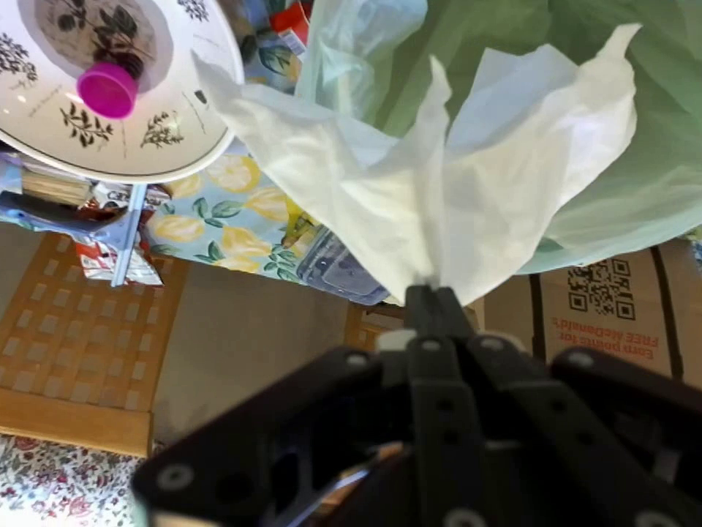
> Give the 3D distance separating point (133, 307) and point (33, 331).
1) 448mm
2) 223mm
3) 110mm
2) 223mm
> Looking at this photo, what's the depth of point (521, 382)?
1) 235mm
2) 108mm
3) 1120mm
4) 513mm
2) 108mm
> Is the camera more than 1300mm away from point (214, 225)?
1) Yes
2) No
2) No
